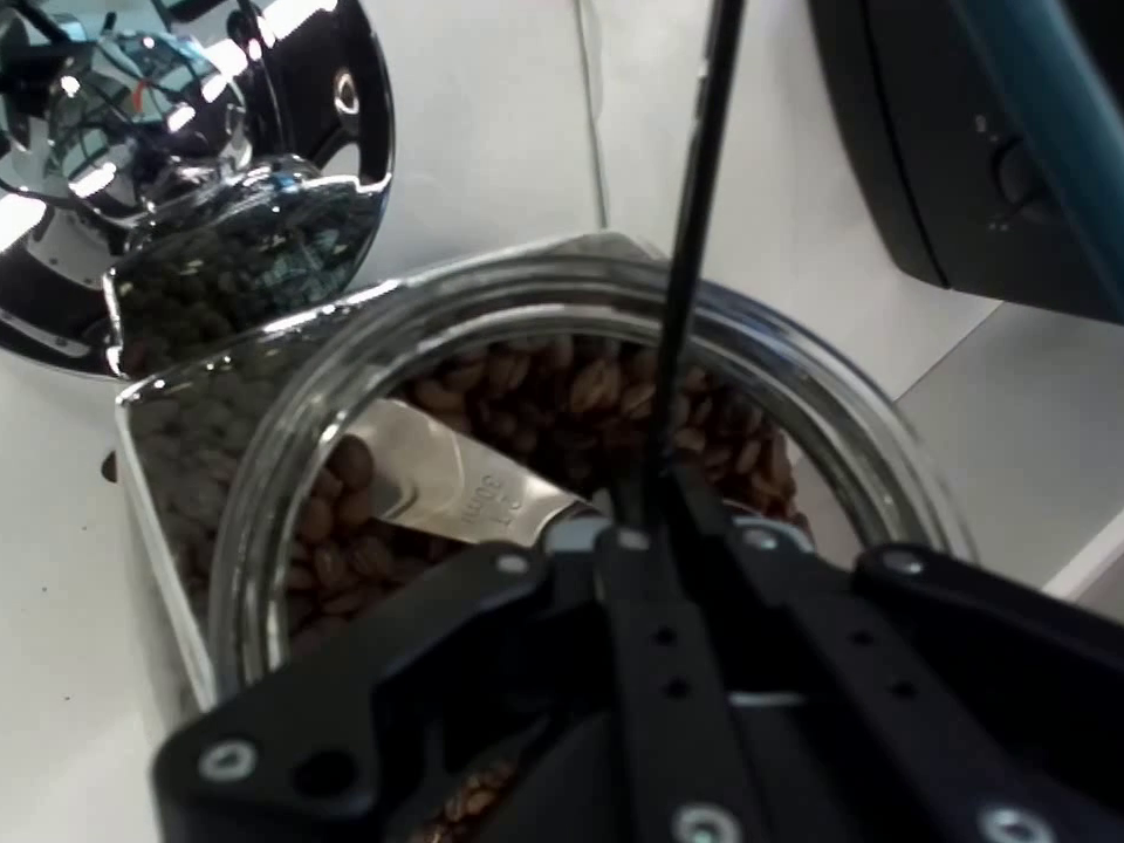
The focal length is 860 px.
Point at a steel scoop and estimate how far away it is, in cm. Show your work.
Position in the image: (480, 480)
Endpoints: (425, 532), (475, 442)
Apparent size = sqrt((475 - 425)**2 + (532 - 442)**2) = 103 px
Actual size ~ 2.0 cm
Depth = focal length * actual size / apparent size = 860 * 2.0 / 103 = 16.7 cm
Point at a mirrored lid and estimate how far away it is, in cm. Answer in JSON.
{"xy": [141, 130], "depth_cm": 20.5}
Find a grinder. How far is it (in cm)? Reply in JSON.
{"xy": [948, 141], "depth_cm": 27.4}
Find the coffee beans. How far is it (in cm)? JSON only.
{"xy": [591, 386], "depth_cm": 18.0}
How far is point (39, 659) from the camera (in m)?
0.255
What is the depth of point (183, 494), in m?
0.163
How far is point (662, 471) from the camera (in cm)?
15.7
